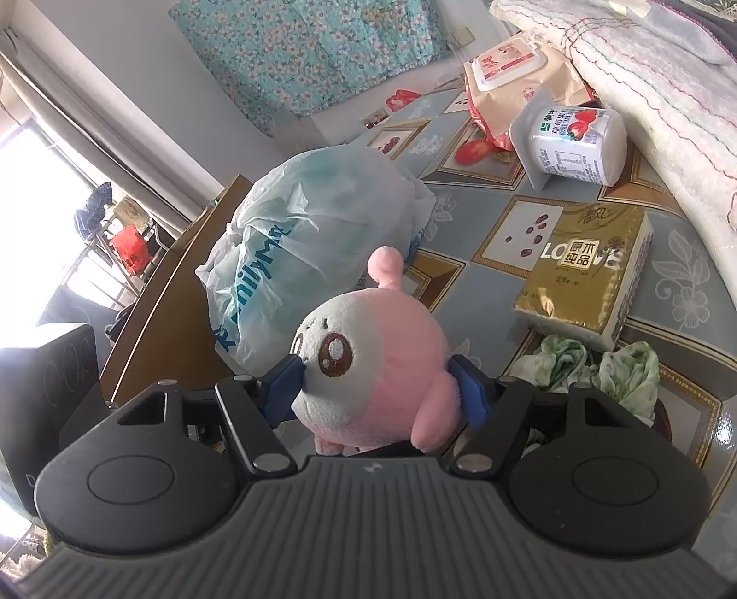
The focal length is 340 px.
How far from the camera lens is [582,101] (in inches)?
8.69

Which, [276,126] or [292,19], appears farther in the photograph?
[276,126]

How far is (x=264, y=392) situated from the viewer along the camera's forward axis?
0.097m

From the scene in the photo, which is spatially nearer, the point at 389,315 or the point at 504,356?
the point at 389,315

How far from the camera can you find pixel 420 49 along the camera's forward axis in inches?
56.26

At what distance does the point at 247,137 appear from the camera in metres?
1.772

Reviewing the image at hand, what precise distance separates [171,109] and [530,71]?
174.1cm

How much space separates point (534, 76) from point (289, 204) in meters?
0.244

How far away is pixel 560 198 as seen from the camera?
8.33 inches

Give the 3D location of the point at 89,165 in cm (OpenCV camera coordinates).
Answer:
(-147.7, -60.1, 125.9)

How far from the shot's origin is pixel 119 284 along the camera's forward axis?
2.224 m

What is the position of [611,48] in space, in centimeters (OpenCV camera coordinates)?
(18.2, -17.8, 16.9)

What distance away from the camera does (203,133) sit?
1.511 metres

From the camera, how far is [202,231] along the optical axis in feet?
1.238

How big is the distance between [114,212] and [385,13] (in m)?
2.484

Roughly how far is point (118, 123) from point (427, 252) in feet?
5.979

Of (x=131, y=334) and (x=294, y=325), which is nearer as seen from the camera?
(x=294, y=325)

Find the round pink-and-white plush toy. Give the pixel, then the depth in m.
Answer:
(383,369), 0.121 m
